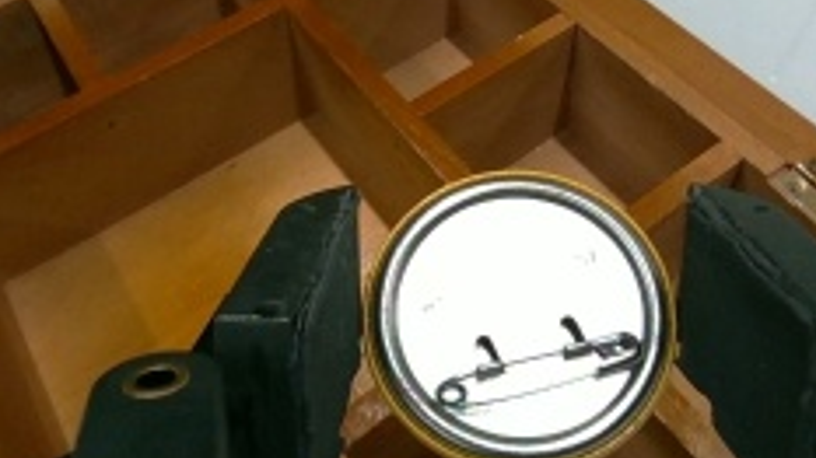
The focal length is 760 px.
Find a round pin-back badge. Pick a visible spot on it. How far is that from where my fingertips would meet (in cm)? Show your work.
Where the fingertips would meet: at (517, 253), depth: about 11.2 cm
Round pin-back badge: at (520, 319), depth: about 9.0 cm
Ahead = object depth - fingertip depth = 9.0 - 11.2 = -2.2 cm
Right of the fingertips: about -0.1 cm
Down from the fingertips: about 0.6 cm
Total distance = sqrt(ahead^2 + right^2 + down^2) = sqrt((-2.2)^2 + (-0.1)^2 + 0.6^2) = 2.3 cm
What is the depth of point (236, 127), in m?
0.254
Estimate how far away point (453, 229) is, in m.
0.095
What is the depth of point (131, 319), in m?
0.231
